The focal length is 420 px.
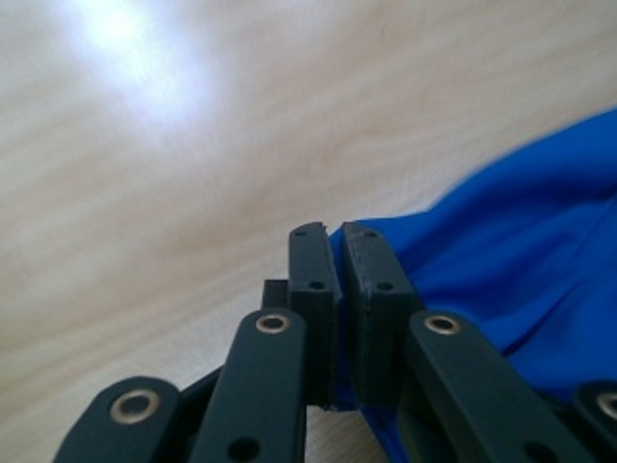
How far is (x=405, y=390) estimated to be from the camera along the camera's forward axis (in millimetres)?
76

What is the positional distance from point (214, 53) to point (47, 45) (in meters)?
0.098

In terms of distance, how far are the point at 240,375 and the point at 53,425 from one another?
9.6 centimetres

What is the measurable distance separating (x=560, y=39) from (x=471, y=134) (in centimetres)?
8.7

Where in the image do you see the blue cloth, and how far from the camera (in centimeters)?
(565, 261), 13.0 centimeters

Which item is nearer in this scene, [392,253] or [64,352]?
[392,253]

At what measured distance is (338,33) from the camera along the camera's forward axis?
0.222m

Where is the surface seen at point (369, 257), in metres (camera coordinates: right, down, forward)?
(0.013, 0.006, 0.090)

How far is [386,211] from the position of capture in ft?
0.519

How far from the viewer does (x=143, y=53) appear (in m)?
0.219

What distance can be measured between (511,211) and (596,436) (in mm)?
99

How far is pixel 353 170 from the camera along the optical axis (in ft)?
0.556

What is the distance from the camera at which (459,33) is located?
0.218 m

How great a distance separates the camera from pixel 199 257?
0.490 ft

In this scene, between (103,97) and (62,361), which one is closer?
(62,361)

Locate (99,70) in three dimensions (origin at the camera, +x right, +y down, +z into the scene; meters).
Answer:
(-0.109, -0.084, 0.212)

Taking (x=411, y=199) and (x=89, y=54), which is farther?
(x=89, y=54)

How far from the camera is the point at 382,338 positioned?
7.8 cm
